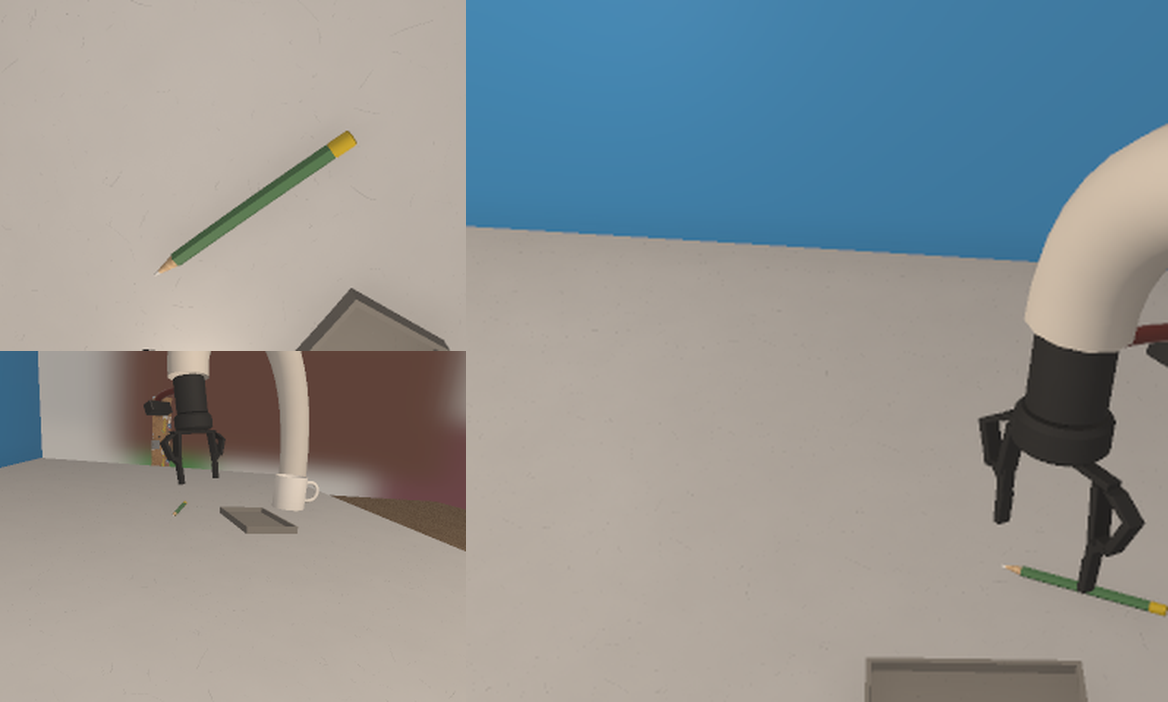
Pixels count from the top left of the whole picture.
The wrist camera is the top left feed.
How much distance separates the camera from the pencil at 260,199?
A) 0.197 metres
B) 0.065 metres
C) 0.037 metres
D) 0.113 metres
A) 0.197 metres
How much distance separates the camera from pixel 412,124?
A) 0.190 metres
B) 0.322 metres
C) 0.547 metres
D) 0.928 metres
A) 0.190 metres
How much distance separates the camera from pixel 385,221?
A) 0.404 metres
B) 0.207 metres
B) 0.207 metres
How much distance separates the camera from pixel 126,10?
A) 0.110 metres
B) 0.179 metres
B) 0.179 metres
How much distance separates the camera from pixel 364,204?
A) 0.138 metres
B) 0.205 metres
B) 0.205 metres
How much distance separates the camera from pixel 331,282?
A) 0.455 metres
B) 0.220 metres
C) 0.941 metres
B) 0.220 metres
